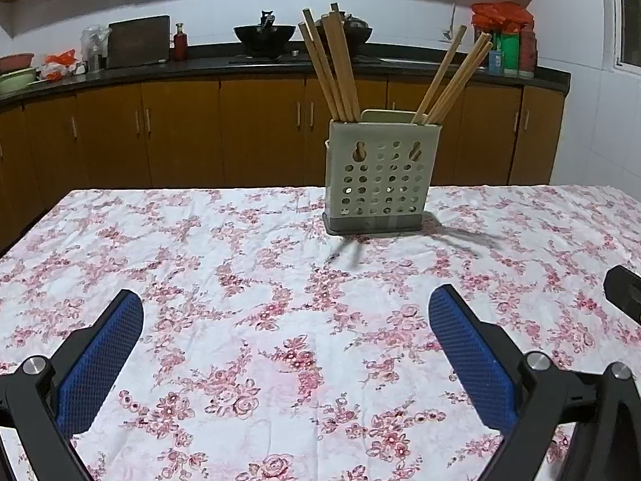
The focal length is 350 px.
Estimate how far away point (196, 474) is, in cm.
15.4
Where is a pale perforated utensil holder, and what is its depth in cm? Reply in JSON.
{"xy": [378, 162], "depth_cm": 38.3}
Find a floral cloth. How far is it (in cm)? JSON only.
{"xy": [288, 404], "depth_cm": 21.0}
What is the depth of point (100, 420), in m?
0.18
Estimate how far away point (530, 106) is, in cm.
149.1
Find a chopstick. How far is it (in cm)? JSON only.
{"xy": [447, 99], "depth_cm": 35.1}
